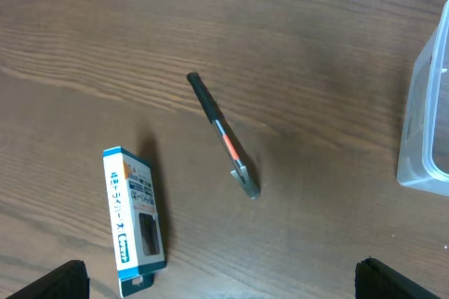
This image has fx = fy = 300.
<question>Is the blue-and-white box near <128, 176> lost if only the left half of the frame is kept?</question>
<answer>No</answer>
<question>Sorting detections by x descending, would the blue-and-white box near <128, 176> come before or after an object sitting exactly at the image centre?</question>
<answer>After</answer>
